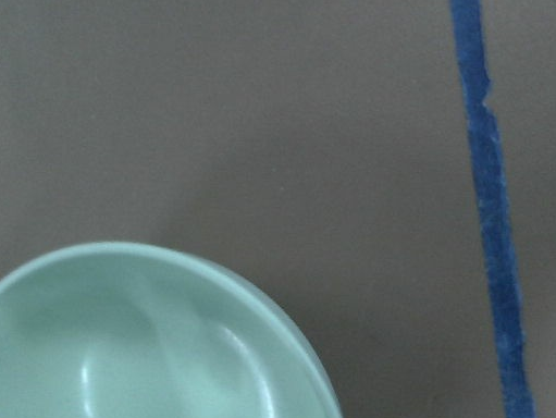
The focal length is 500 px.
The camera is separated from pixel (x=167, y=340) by 7.5 inches.
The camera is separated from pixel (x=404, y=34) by 6.8 inches.
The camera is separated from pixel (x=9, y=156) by 8.4 inches.
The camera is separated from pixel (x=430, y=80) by 6.8 inches.
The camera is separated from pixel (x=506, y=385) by 6.9 inches.
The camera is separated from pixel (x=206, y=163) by 7.6 inches.
